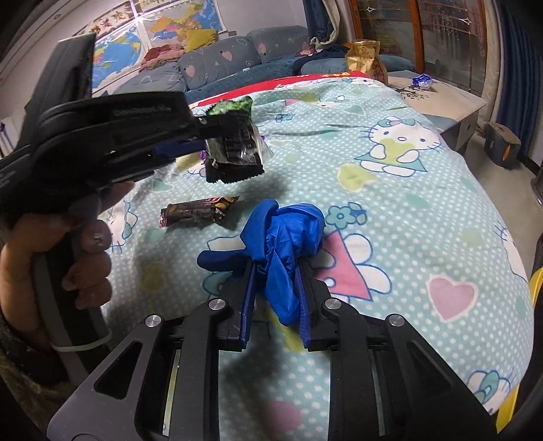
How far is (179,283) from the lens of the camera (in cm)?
13.9

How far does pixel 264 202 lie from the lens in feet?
0.450

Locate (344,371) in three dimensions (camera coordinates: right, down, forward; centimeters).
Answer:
(2.1, 4.4, 4.4)

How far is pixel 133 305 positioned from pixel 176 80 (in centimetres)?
254.4

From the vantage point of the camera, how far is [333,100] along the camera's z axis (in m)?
0.296

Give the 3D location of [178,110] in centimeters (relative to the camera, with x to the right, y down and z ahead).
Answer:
(-4.5, -5.1, 8.4)

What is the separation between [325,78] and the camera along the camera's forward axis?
15.47 inches

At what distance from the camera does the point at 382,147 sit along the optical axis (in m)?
0.190

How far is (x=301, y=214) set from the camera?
0.119m

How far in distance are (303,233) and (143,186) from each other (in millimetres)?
209

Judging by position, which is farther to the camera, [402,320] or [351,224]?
[351,224]

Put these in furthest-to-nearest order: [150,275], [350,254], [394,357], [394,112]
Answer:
[394,112], [150,275], [350,254], [394,357]

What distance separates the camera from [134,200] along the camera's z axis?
204 millimetres

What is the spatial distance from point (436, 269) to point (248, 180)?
176mm

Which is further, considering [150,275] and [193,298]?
[150,275]

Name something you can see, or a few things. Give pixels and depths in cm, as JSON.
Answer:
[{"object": "brown snack wrapper", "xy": [199, 209], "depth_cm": 17.5}, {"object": "crumpled blue glove", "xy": [281, 237], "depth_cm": 10.9}]

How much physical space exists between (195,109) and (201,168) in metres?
0.245

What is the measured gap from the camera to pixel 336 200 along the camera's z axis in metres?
0.154
